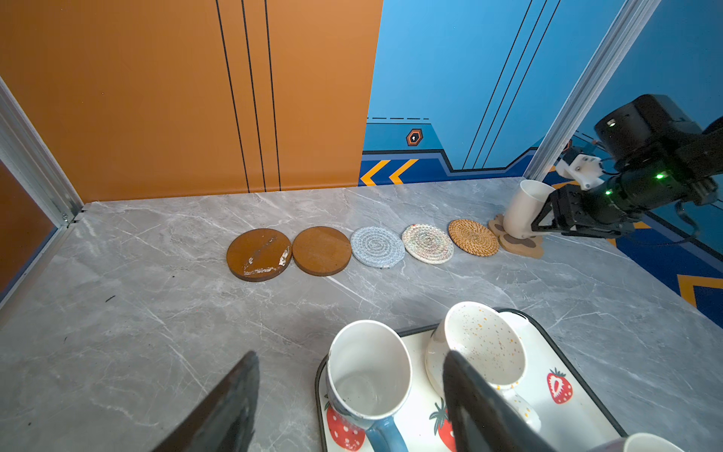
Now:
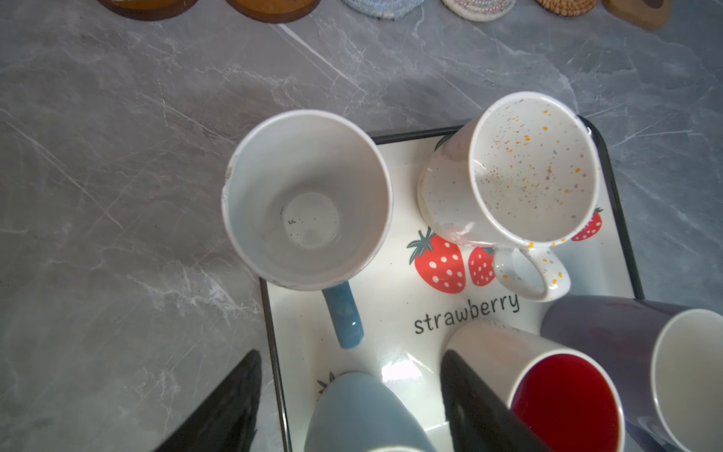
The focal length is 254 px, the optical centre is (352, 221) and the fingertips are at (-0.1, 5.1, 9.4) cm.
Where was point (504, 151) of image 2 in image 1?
[472, 335]
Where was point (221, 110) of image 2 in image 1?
[294, 326]
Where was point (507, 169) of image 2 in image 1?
[479, 347]
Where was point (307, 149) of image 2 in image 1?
[360, 342]
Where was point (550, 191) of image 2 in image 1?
[506, 356]
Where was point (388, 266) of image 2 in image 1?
[419, 438]
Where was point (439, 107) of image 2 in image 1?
[426, 312]
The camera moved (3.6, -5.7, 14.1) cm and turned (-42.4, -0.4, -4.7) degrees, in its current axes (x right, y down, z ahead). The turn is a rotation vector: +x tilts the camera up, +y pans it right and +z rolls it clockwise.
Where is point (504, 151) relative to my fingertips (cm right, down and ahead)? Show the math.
Match in image 1: (472, 335)
Lens distortion: small, but non-square pixels can throw off triangulation
Depth ≈ 21.0 cm
Right of the camera ≈ 12.6 cm
Down from the camera ≈ -5.5 cm
From the fingertips = (right, down, depth) - fingertips = (12.6, -5.5, 21.0) - (-0.1, 5.1, 9.4) = (12.7, -10.6, 11.6) cm
If I closed now, would that point be between the fingertips? no
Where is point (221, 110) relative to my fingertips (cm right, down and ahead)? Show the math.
Match in image 1: (294, 326)
Lens distortion: small
Corrected for the turn = (294, 326) rotated by (42.4, 0.4, 4.7) degrees = (296, 124)
Shift in x = 296 - 221 = 75 px
Pixels from centre = 296 - 352 = -56 px
Depth = (focal length × move right - pixels from centre × move ahead) / shift = (254 × 3.6 - (-56) × 14.1) / 75 = (914.4 - (-789.6)) / 75 = 1704 / 75 = 22.7 cm
Right of the camera ≈ -11.7 cm
Down from the camera ≈ -9.3 cm
From the fingertips = (right, down, depth) - fingertips = (-11.7, -9.3, 22.7) - (-0.1, 5.1, 9.4) = (-11.6, -14.4, 13.3) cm
If I closed now, would that point be between the fingertips? no
